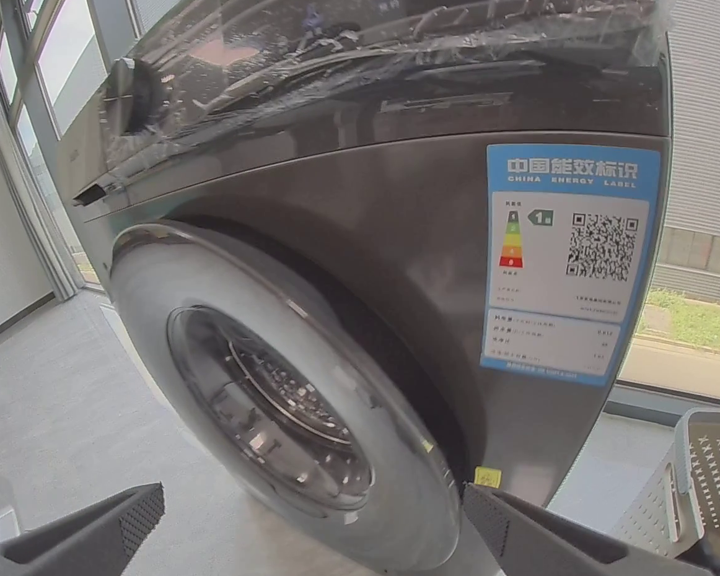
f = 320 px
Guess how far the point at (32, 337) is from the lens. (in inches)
73.1 in
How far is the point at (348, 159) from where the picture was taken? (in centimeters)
14.9 cm
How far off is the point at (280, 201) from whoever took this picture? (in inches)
7.1 in
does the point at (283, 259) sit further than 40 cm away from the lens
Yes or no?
no
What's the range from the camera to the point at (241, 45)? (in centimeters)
13.6 cm
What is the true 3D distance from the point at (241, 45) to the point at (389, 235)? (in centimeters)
12.2 cm
